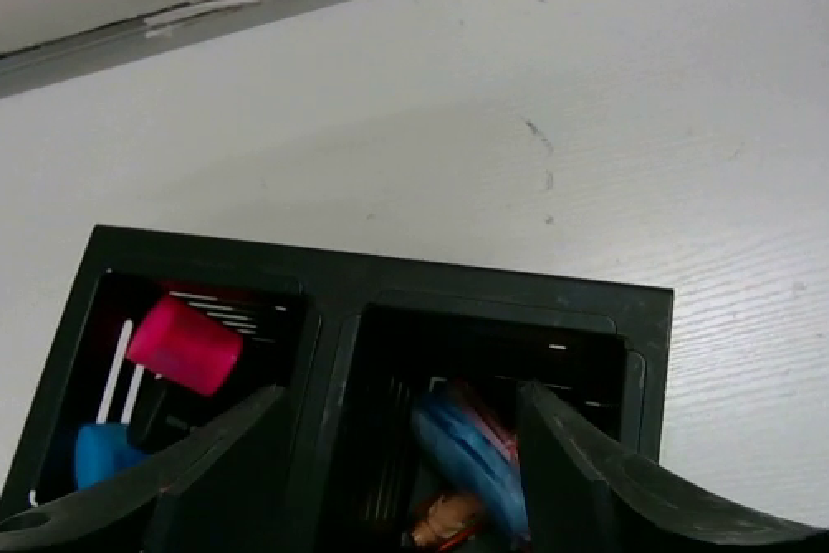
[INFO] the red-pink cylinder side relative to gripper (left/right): left
